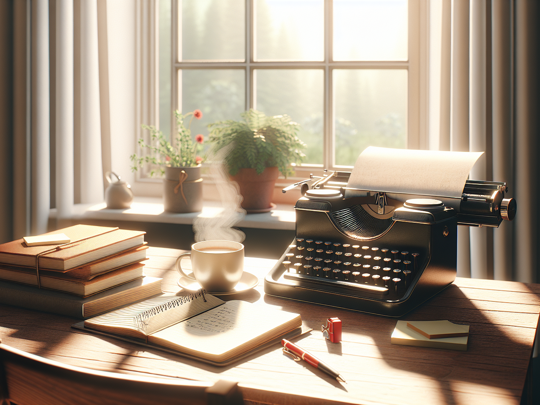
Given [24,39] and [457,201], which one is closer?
[457,201]

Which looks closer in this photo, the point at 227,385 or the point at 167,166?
the point at 227,385

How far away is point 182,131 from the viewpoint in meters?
2.00

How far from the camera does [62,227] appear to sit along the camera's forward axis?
1.96 m

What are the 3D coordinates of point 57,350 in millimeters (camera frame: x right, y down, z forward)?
(-313, 219, 737)

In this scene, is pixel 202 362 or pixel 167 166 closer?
pixel 202 362

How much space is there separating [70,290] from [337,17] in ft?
5.33

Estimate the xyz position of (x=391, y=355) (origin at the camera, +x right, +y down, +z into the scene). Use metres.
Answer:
(0.18, 0.22, 0.74)

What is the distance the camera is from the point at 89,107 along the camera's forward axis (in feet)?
6.67

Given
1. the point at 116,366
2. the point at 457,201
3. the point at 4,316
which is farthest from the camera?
the point at 457,201

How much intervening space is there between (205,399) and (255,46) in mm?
1920

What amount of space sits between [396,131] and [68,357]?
165 centimetres

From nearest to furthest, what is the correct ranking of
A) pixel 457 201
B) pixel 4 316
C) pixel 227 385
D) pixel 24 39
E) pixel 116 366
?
pixel 227 385
pixel 116 366
pixel 4 316
pixel 457 201
pixel 24 39

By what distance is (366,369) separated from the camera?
2.28ft

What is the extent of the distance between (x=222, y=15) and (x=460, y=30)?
1.01m

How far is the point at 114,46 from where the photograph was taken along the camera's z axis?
6.94 feet

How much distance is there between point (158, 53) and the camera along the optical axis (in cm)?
225

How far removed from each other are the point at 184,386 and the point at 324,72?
1.82 metres

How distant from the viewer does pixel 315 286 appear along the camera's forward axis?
96 cm

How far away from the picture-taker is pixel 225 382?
17.6 inches

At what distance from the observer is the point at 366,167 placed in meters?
1.17

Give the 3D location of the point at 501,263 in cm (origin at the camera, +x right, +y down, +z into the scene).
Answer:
(72, 19, 161)

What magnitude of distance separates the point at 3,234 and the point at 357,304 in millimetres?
1599
